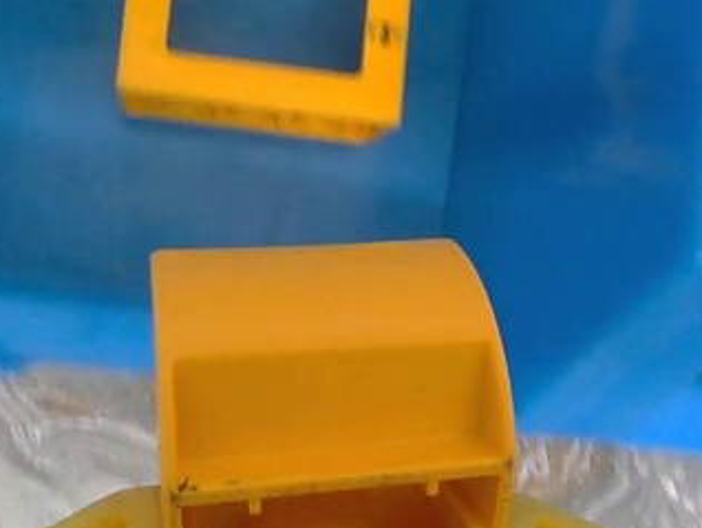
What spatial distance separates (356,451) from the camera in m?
0.078

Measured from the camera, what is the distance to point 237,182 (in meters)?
0.222

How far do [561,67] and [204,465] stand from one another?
0.139 meters

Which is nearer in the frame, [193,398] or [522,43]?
[193,398]

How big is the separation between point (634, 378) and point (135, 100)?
123mm

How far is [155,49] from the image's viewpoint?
0.186m

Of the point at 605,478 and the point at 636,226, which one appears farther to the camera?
the point at 605,478

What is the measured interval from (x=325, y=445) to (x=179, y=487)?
14 mm

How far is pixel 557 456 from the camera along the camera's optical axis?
0.246m

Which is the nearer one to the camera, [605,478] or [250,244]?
[250,244]

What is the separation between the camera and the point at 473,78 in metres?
0.228

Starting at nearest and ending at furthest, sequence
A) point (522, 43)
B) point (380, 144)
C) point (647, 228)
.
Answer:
point (647, 228), point (522, 43), point (380, 144)

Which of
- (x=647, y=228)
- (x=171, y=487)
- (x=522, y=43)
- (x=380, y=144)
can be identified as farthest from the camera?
(x=380, y=144)

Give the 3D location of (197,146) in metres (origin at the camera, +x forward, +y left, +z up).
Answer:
(0.220, 0.039, 0.030)

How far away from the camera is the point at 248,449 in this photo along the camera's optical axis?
0.252 ft

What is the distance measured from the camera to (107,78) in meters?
0.215

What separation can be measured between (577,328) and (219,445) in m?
0.105

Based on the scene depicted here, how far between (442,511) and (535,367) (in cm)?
10.1

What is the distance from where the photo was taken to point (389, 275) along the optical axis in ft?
0.278

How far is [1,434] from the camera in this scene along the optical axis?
0.694 feet

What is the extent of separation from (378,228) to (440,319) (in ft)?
0.494

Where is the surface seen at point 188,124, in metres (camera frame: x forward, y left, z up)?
(0.219, 0.042, 0.036)

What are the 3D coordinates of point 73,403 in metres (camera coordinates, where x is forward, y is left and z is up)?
(0.215, 0.069, -0.035)
